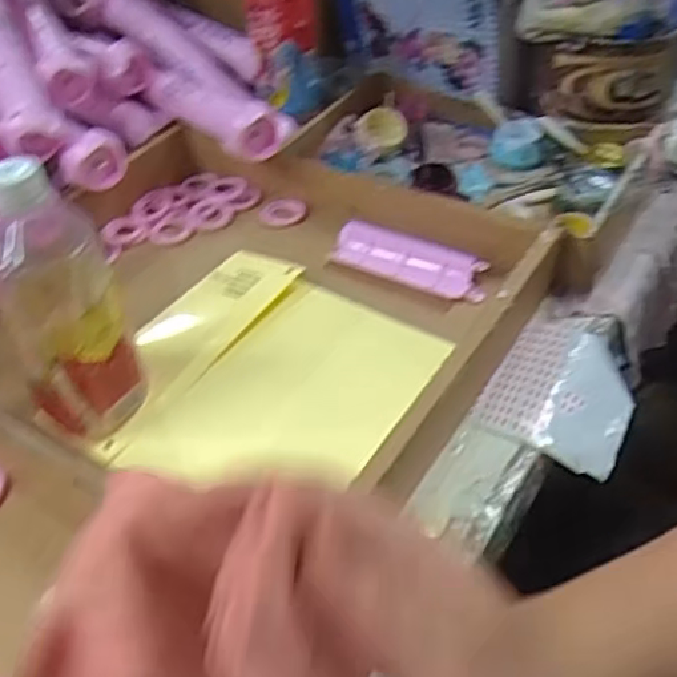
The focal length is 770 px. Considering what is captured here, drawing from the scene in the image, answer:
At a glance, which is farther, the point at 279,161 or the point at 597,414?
the point at 279,161

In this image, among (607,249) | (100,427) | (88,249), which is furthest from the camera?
(607,249)

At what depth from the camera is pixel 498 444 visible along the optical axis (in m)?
0.49

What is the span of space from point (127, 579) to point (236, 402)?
0.28m

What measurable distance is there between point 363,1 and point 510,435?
1.529 ft

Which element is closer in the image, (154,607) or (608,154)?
(154,607)

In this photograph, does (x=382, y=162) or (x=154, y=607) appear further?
(x=382, y=162)

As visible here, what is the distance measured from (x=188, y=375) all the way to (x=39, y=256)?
0.493 feet

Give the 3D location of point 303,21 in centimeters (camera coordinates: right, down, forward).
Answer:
(-3.1, -28.9, 68.0)

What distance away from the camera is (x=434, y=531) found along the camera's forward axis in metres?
0.45

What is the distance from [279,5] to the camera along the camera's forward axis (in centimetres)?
65.7

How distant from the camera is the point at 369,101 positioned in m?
0.76

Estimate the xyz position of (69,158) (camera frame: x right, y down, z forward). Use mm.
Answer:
(-227, -151, 627)

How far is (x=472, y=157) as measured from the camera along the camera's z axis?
0.74 m

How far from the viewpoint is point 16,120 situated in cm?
59.4

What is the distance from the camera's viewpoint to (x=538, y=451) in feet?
1.60

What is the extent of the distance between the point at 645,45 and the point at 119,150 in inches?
18.10

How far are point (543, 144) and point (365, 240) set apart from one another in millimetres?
197

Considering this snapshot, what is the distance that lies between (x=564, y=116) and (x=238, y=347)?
14.94 inches

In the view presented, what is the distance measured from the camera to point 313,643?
217mm

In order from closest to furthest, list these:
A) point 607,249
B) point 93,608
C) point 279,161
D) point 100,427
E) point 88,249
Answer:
point 93,608 < point 88,249 < point 100,427 < point 607,249 < point 279,161

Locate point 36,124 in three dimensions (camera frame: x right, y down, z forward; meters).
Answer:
(-0.242, -0.171, 0.592)

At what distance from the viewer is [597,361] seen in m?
0.54
